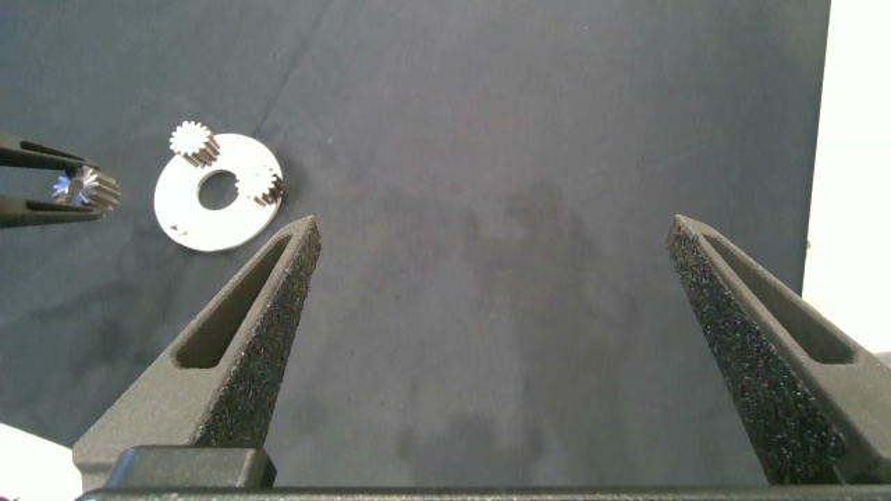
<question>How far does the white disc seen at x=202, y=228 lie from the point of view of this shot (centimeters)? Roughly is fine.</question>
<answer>I'd estimate 48cm.</answer>
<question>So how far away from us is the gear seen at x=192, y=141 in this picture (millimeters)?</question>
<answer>About 480mm.</answer>
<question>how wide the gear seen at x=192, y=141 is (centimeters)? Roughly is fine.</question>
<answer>I'd put it at 5cm.</answer>
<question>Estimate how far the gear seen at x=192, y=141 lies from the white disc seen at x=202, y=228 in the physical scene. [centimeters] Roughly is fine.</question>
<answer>About 9cm, straight-line.</answer>
